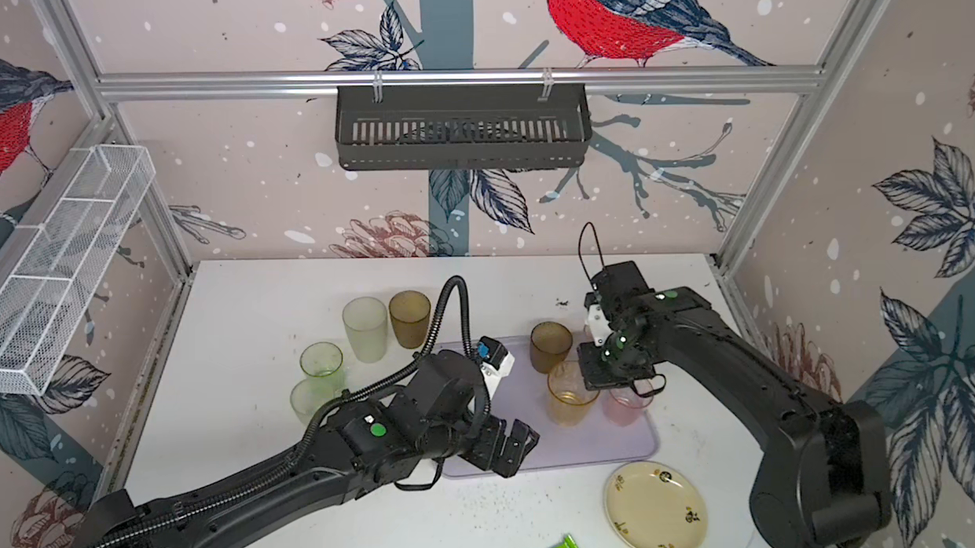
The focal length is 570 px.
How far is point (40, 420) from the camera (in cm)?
83.9
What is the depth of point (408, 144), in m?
1.063
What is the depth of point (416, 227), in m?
1.213
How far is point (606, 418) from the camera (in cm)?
98.4
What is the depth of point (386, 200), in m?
1.151
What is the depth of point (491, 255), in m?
1.259
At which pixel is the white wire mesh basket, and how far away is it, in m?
(15, 348), 0.705 m
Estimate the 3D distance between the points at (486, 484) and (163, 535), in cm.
57.4
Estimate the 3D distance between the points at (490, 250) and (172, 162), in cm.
65.9
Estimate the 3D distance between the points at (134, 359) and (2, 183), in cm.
44.9
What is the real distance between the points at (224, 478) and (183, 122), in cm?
74.8
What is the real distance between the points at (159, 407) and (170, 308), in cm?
27.7
